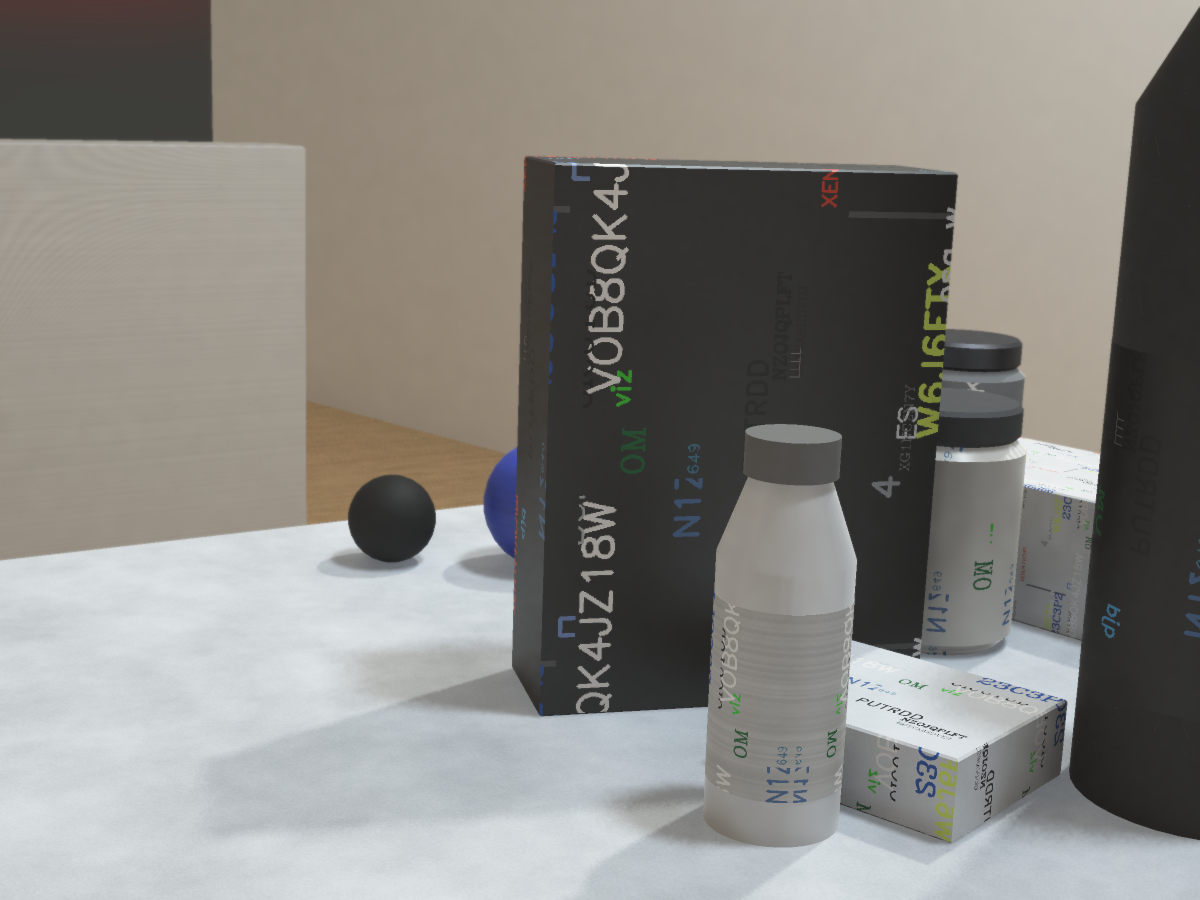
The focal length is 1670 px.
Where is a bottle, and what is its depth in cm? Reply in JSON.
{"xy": [781, 645], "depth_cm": 51.0}
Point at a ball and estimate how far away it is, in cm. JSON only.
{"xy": [391, 518], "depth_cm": 79.9}
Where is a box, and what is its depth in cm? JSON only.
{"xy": [943, 743], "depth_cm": 53.8}
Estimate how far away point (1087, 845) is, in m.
0.534
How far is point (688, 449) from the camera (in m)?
0.617
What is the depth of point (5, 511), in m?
2.765
